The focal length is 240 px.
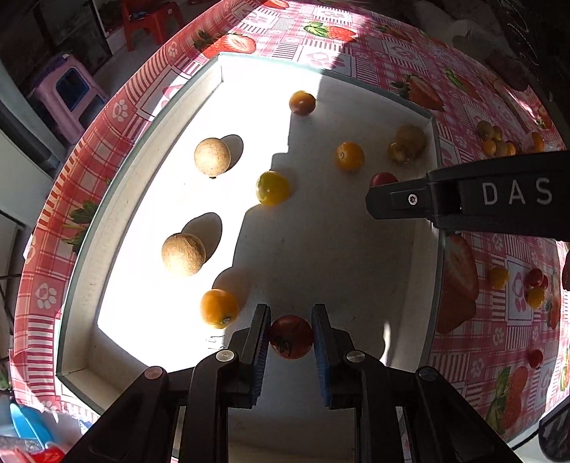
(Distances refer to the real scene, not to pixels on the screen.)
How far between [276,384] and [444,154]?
9.98 inches

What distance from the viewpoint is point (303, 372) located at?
12.1 cm

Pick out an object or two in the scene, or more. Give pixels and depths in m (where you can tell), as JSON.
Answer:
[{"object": "white shallow tray", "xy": [427, 257], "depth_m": 0.135}, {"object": "red stool", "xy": [150, 18]}, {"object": "dark red tomato", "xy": [290, 336], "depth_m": 0.105}]

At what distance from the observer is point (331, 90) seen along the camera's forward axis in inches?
7.34

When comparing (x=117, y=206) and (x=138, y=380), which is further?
(x=117, y=206)

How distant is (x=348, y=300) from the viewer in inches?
5.45

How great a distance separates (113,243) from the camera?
0.133m

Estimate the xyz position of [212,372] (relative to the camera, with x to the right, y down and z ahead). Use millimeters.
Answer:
(-24, 45, 64)

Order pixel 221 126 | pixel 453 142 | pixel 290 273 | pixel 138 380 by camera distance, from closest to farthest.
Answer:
1. pixel 138 380
2. pixel 290 273
3. pixel 221 126
4. pixel 453 142

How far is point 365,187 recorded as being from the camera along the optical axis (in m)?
0.167

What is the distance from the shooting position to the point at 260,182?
142mm

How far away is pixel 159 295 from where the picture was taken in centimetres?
12.9

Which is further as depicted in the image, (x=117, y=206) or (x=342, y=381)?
(x=117, y=206)

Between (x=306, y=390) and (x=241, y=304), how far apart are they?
0.216 ft

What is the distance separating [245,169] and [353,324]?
12.7 cm

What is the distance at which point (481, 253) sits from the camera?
0.162 meters

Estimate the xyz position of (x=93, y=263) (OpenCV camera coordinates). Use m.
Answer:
(-0.122, 0.017, 0.114)
